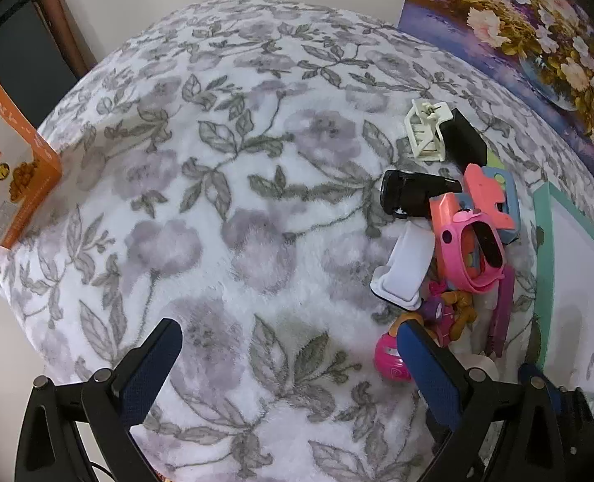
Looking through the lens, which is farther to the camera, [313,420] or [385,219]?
[385,219]

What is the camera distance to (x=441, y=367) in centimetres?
7.1

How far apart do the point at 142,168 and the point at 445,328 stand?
0.28 meters

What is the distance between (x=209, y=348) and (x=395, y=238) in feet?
0.51

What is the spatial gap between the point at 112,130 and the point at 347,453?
1.266 ft

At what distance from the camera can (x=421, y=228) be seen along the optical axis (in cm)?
13.7

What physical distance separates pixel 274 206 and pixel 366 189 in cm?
7.4

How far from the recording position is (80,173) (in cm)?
19.9

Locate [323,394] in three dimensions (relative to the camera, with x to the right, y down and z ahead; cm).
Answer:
(1.8, 10.0, 14.4)

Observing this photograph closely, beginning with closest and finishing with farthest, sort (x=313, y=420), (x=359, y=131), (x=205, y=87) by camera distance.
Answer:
(x=313, y=420)
(x=359, y=131)
(x=205, y=87)

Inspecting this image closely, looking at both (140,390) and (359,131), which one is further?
(359,131)

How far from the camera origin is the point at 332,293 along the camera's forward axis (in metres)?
0.17

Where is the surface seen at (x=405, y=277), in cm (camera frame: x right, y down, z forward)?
(5.7, 1.9, 12.5)

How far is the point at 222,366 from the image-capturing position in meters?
0.15

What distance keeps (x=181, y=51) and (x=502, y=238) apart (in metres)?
0.46

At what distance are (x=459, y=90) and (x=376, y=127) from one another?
194 mm

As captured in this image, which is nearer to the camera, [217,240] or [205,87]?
[217,240]

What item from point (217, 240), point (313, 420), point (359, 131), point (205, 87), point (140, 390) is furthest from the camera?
point (205, 87)

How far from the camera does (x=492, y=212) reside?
154 mm

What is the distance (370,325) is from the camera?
6.31 inches

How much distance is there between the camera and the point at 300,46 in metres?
0.27

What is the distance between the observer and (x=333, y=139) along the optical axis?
8.29 inches

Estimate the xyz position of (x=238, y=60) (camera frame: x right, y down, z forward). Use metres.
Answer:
(-0.071, -0.230, 0.257)
